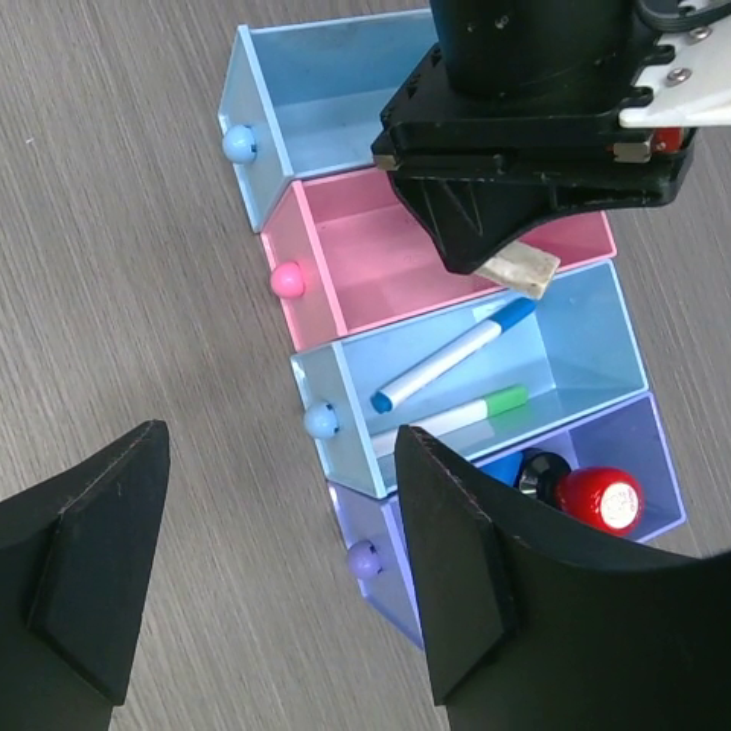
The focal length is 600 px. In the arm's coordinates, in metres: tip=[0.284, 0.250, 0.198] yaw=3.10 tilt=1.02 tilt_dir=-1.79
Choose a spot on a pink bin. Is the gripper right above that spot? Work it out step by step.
Pink bin: pixel (357, 267)
Going straight down, the gripper lands at: (192, 435)
Offset right in the picture ≈ 0.092 m
Offset up in the picture ≈ 0.099 m
Picture right, in the arm's axes = (cos(yaw), sin(yaw)) = (cos(3.10), sin(3.10)) = (-0.999, 0.042)
Picture up, in the arm's axes = (-sin(yaw), cos(yaw)) = (-0.042, -0.999)
Move = offset right × picture right + offset up × picture up = 0.092 × (-0.999, 0.042) + 0.099 × (-0.042, -0.999) = (-0.096, -0.095) m
New position = tip + move = (0.284, 0.250) + (-0.096, -0.095) = (0.188, 0.155) m
Length of the move = √((-0.096)² + (-0.095)²) = 0.135 m
Lined up (within 0.02 m)? 0.135 ≥ 0.02, so no
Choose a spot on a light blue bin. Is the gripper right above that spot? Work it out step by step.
Light blue bin: pixel (309, 87)
Going straight down, the gripper lands at: (192, 435)
Offset right in the picture ≈ 0.058 m
Offset up in the picture ≈ 0.197 m
Picture right, in the arm's axes = (cos(yaw), sin(yaw)) = (cos(3.10), sin(3.10)) = (-0.999, 0.042)
Picture up, in the arm's axes = (-sin(yaw), cos(yaw)) = (-0.042, -0.999)
Move = offset right × picture right + offset up × picture up = 0.058 × (-0.999, 0.042) + 0.197 × (-0.042, -0.999) = (-0.066, -0.194) m
New position = tip + move = (0.284, 0.250) + (-0.066, -0.194) = (0.218, 0.056) m
Length of the move = √((-0.066)² + (-0.194)²) = 0.205 m
Lined up (within 0.02 m)? 0.205 ≥ 0.02, so no
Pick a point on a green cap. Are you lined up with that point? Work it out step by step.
Green cap: pixel (512, 396)
Going straight down, the gripper lands at: (192, 435)
Offset right in the picture ≈ 0.190 m
Offset up in the picture ≈ 0.025 m
Picture right, in the arm's axes = (cos(yaw), sin(yaw)) = (cos(3.10), sin(3.10)) = (-0.999, 0.042)
Picture up, in the arm's axes = (-sin(yaw), cos(yaw)) = (-0.042, -0.999)
Move = offset right × picture right + offset up × picture up = 0.190 × (-0.999, 0.042) + 0.025 × (-0.042, -0.999) = (-0.191, -0.017) m
New position = tip + move = (0.284, 0.250) + (-0.191, -0.017) = (0.093, 0.233) m
Length of the move = √((-0.191)² + (-0.017)²) = 0.192 m
Lined up (within 0.02 m)? 0.192 ≥ 0.02, so no
